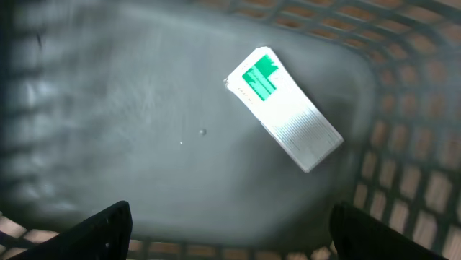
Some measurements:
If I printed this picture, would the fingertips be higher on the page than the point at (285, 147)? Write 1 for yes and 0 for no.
0.
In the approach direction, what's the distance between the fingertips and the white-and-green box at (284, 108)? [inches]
5.5 inches.
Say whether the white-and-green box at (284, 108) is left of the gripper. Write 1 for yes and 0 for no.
0
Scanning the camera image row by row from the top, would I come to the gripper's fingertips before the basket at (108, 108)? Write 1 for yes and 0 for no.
0.
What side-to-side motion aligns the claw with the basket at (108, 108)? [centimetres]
11.8 centimetres left.
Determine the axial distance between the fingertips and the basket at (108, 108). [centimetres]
13.9 centimetres.
